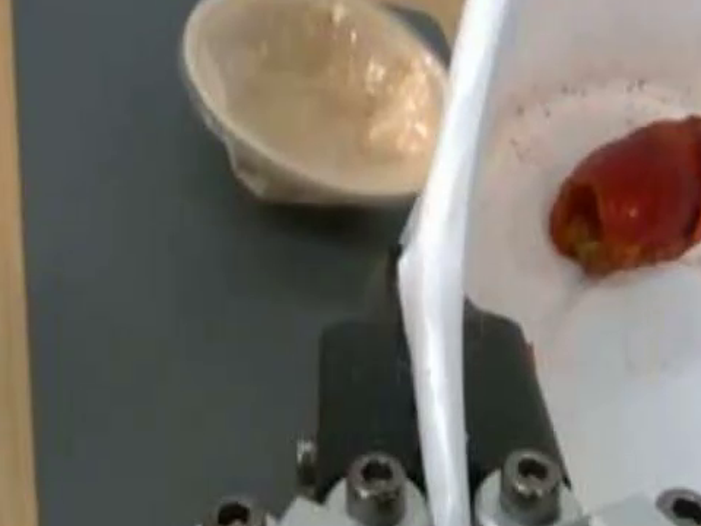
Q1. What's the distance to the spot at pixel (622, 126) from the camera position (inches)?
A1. Maybe 7.4 inches.

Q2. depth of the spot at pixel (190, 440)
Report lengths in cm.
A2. 40.5 centimetres or so.

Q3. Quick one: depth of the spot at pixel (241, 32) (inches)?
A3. Looks like 19.6 inches.

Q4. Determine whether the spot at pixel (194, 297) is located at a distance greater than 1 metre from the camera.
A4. no

